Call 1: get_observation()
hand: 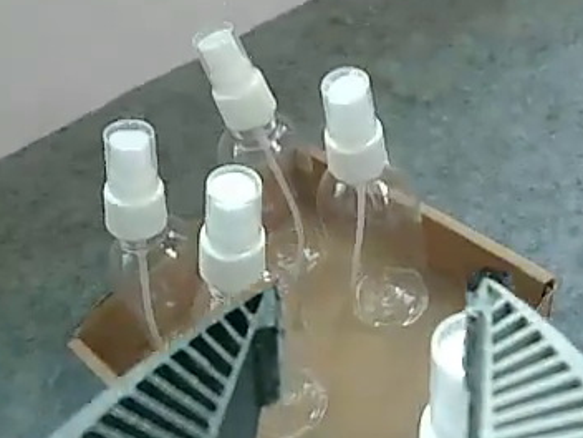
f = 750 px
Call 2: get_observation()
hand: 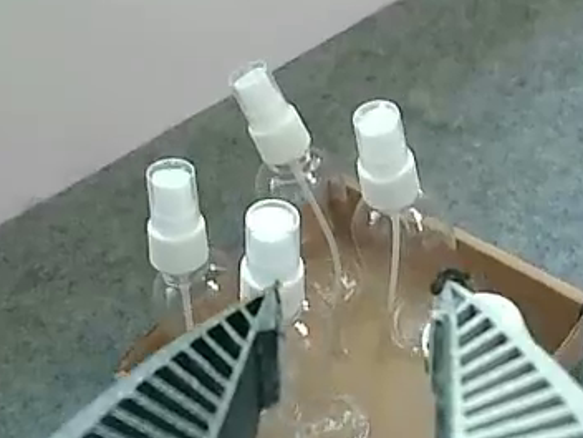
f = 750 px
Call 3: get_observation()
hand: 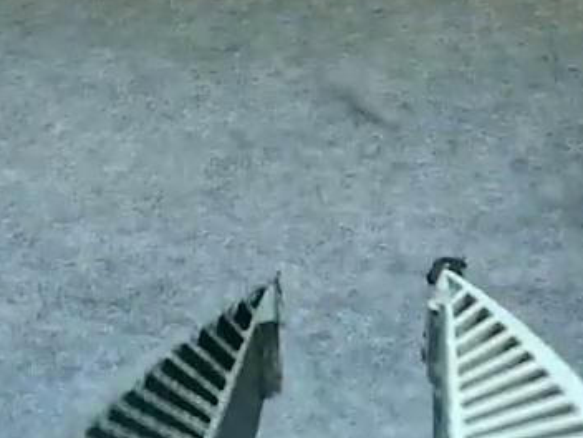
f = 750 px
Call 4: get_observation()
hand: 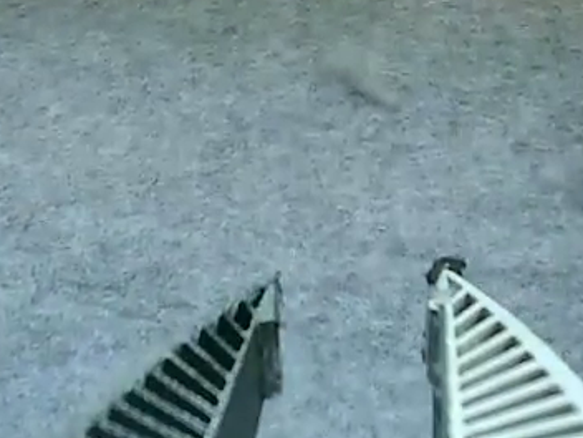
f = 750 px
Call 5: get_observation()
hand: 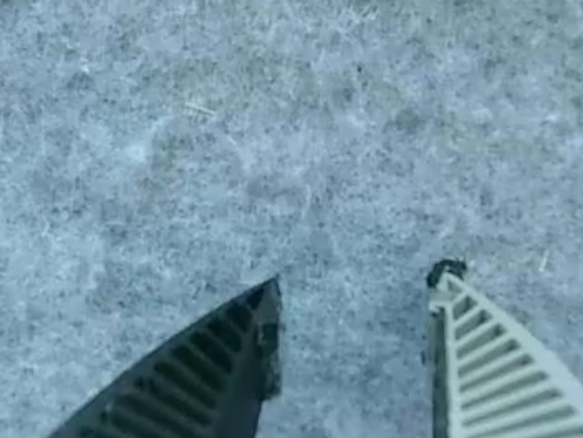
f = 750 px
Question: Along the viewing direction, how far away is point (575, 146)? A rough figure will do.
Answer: Around 0.12 m.

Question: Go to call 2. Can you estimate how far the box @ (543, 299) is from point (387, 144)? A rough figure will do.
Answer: Somewhere around 0.12 m.

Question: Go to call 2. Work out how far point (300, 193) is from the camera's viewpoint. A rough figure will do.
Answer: It's about 0.34 m away.

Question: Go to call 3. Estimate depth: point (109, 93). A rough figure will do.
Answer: Roughly 0.33 m.

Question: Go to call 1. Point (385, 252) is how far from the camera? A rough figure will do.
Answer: I'd say 0.35 m.

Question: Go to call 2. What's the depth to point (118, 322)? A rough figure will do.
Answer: 0.43 m.

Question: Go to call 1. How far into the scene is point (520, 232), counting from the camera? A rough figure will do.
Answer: I'd estimate 0.38 m.

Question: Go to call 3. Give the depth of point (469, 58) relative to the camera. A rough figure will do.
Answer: Around 0.32 m.

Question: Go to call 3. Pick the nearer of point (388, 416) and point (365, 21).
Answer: Point (388, 416), I think.

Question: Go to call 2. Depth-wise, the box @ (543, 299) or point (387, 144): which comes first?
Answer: Point (387, 144).

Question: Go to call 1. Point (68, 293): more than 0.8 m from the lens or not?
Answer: no

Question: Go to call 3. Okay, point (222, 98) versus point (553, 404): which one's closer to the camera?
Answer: Point (553, 404), I think.

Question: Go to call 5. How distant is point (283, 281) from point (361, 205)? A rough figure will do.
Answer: Best guess: 0.02 m.

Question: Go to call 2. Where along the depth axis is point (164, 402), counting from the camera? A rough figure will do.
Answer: About 0.10 m from the camera.

